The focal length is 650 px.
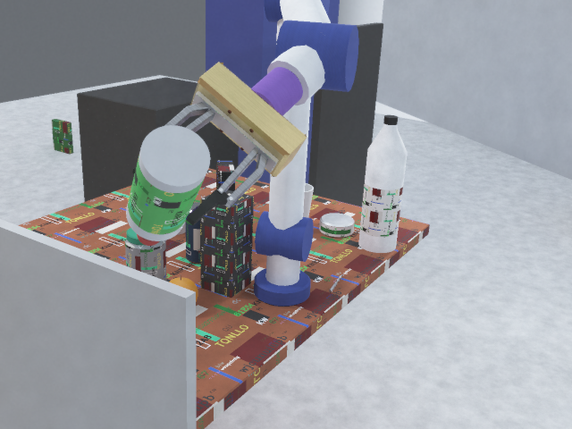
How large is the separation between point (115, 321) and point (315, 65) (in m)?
0.451

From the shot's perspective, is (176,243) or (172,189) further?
(176,243)

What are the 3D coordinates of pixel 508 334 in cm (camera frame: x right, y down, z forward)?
(87.1, 47.2, 256.9)

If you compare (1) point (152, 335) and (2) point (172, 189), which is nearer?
(2) point (172, 189)

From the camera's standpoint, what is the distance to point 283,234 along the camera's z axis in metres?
1.223

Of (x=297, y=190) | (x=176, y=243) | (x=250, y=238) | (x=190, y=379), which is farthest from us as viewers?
(x=176, y=243)

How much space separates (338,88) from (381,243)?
70.3 centimetres

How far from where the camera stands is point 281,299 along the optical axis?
125.4 cm

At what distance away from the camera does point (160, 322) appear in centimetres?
87.7

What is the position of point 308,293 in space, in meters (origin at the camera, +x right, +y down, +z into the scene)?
(0.045, 0.156, 1.291)

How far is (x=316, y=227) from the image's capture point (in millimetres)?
1641

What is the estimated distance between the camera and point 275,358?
112.0 centimetres

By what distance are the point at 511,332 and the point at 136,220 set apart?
220.7 centimetres

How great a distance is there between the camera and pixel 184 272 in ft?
4.527

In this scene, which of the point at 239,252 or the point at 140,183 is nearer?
the point at 140,183

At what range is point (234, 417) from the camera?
80.09 inches

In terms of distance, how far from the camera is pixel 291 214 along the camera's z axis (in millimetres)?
1217

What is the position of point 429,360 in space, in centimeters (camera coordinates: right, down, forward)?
(52.1, 53.0, 237.6)

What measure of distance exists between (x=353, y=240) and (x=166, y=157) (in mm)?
996

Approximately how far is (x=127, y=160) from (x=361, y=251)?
139.3cm

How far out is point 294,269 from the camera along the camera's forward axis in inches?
49.84

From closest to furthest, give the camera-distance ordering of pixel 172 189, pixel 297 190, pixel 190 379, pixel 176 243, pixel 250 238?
pixel 172 189 → pixel 190 379 → pixel 297 190 → pixel 250 238 → pixel 176 243

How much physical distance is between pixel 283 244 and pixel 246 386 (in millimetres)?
286
